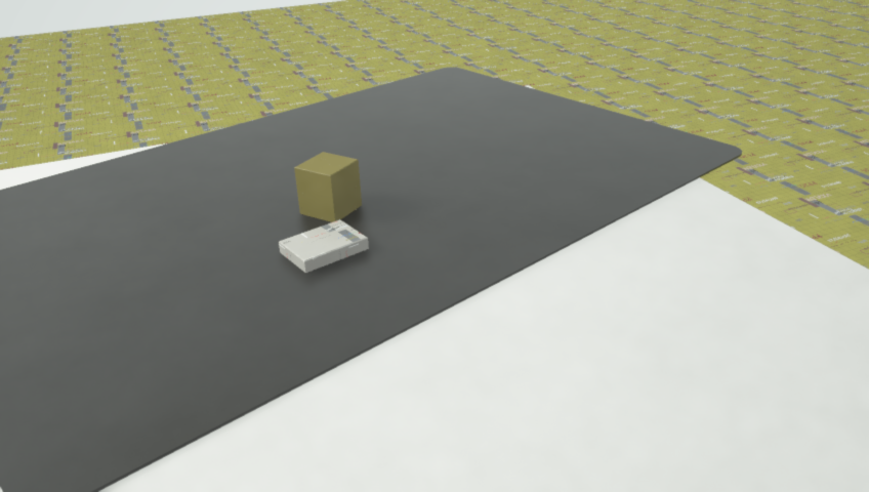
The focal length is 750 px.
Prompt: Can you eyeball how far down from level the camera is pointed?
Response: ~29°

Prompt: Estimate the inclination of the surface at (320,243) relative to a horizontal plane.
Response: ~0°

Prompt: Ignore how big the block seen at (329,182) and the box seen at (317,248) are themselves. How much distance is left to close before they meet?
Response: ~0.6 inches

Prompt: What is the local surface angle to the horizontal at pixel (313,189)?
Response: ~90°

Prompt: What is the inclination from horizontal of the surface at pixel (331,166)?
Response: ~0°

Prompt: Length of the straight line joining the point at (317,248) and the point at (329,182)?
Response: ~2.6 inches

